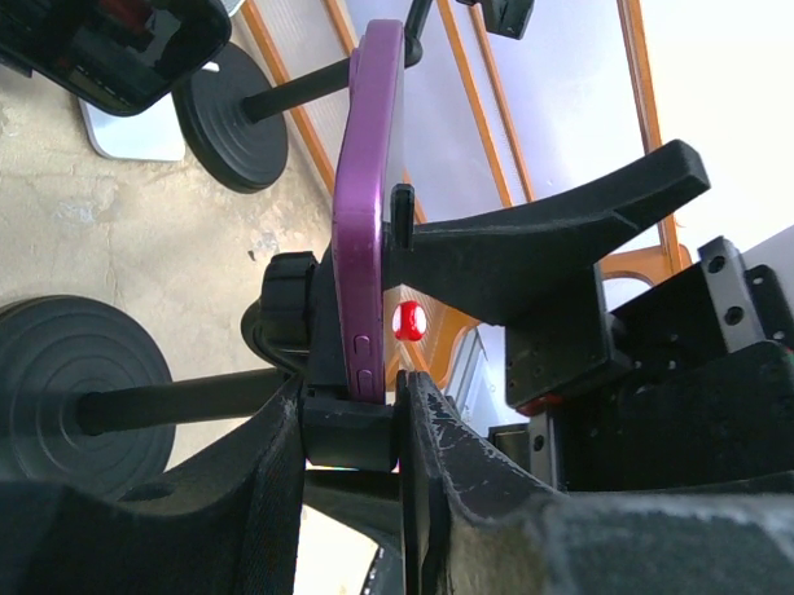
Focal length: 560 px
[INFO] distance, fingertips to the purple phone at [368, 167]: 0.069 m
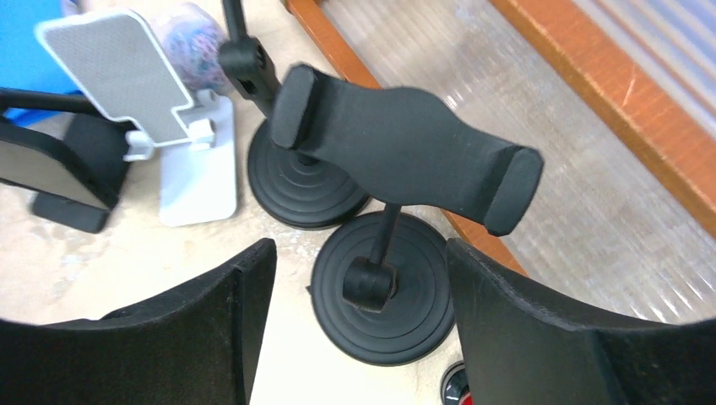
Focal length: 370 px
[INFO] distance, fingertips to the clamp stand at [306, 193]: 0.144 m
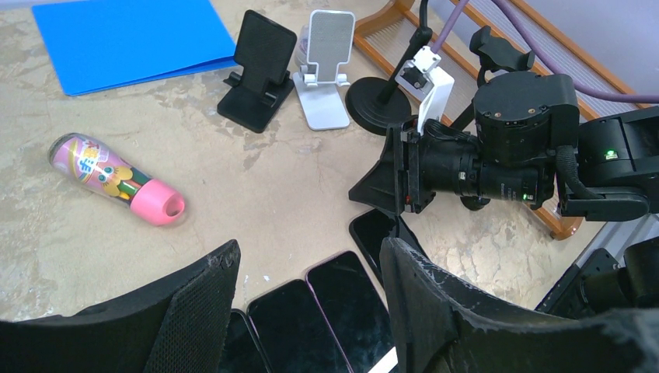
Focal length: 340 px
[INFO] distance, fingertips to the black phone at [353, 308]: 0.253 m
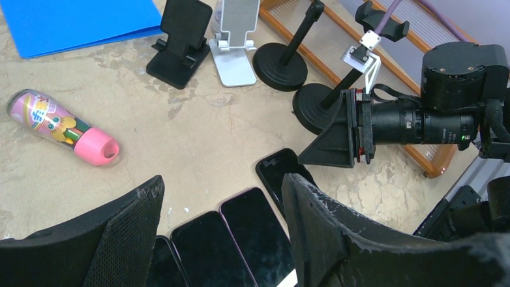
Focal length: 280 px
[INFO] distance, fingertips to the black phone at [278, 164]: 0.300 m
